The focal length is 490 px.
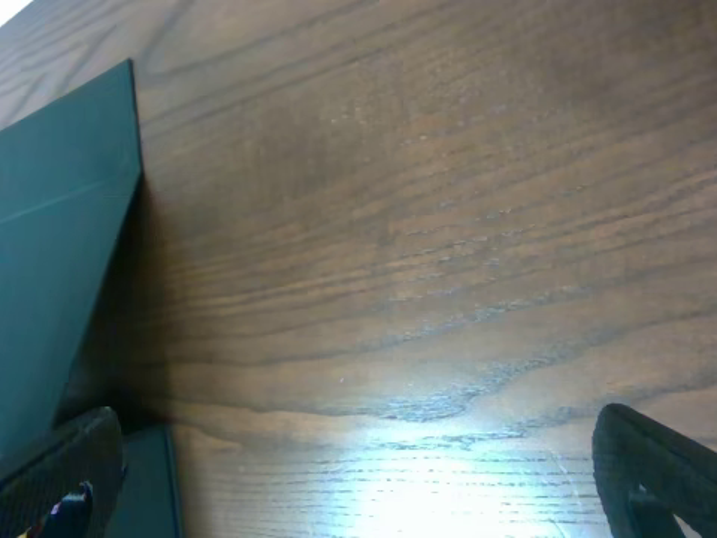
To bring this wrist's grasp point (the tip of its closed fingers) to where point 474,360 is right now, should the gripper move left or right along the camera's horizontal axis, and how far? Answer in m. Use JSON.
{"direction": "right", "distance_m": 0.053}

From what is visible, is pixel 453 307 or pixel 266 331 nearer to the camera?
pixel 453 307

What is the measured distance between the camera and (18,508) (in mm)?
68

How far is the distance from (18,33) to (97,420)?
44.0 centimetres

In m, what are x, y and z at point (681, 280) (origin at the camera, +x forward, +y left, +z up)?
(0.177, -0.118, -0.004)

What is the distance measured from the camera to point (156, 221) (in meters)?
0.311

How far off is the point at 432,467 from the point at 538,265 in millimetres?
104

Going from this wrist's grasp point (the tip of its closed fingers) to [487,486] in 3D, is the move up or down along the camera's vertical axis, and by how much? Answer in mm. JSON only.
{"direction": "down", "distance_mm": 61}

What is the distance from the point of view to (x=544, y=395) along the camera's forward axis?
0.200 m

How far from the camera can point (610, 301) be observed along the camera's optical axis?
0.617 feet

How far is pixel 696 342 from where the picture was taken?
0.575 ft

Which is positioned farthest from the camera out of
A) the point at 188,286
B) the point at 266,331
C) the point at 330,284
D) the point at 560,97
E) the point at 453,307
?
the point at 188,286

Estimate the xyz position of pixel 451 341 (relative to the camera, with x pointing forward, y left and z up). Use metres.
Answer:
(0.219, -0.042, -0.033)

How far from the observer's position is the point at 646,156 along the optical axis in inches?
7.14

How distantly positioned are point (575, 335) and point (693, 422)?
4.9cm

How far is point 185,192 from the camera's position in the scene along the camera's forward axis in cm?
29.8

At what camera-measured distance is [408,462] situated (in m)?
0.230

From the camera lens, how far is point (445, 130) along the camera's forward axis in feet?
0.716

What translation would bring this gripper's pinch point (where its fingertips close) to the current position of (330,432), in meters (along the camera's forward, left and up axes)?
(0.155, 0.013, -0.050)

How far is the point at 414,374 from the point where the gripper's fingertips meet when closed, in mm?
137

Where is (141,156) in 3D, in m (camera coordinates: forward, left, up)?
(0.317, 0.144, 0.075)

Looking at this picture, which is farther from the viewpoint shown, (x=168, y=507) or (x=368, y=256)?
(x=168, y=507)

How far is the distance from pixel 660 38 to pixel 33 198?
1.381ft

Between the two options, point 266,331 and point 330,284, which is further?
point 266,331

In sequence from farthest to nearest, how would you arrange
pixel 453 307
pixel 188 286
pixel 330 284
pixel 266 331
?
pixel 188 286
pixel 266 331
pixel 330 284
pixel 453 307

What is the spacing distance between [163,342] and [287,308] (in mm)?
103

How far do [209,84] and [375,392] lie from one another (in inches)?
7.96
